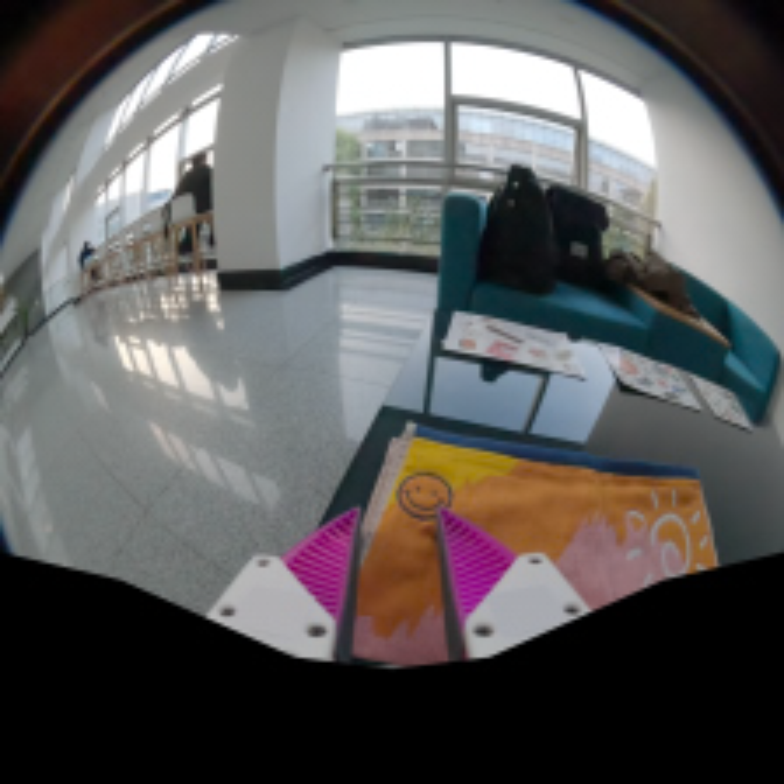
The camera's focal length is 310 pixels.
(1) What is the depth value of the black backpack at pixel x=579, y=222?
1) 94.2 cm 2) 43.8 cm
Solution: 1
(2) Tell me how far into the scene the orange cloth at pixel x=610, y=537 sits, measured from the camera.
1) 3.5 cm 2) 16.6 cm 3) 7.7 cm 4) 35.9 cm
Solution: 2
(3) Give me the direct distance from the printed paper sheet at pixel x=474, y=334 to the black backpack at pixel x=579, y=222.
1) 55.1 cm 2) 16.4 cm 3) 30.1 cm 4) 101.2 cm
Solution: 4
